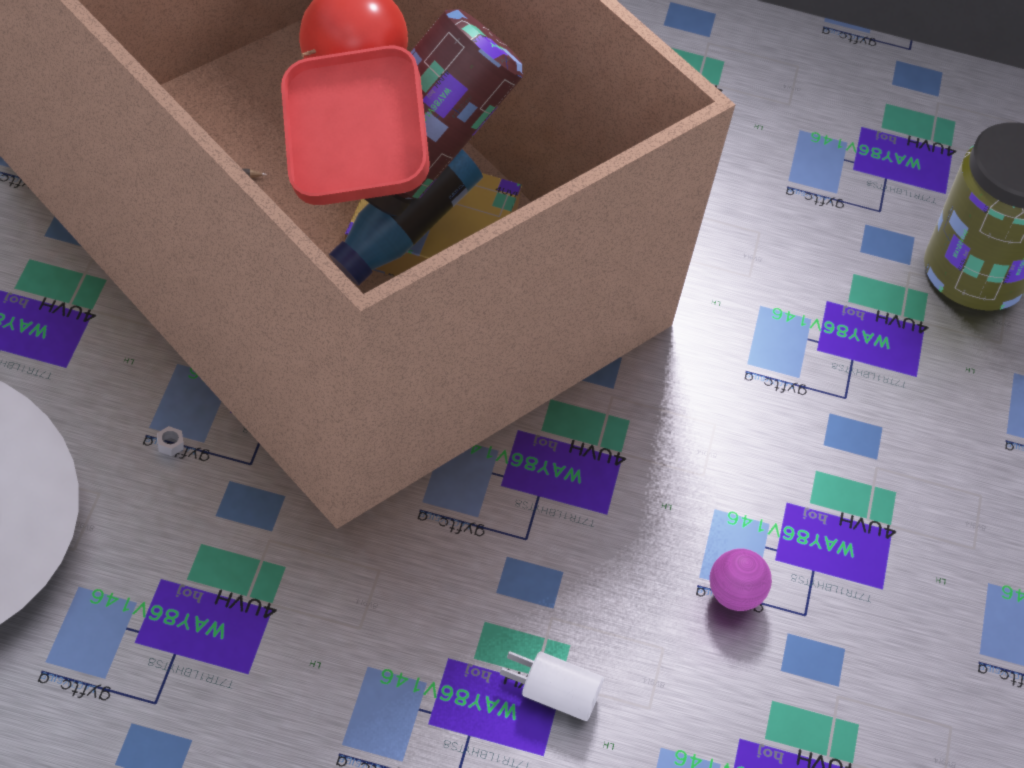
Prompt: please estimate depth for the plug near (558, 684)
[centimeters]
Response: 134

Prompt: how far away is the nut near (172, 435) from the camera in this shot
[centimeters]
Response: 144

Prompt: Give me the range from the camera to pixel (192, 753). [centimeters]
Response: 131

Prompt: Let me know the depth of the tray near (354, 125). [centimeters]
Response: 141

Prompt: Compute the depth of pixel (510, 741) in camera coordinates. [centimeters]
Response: 134

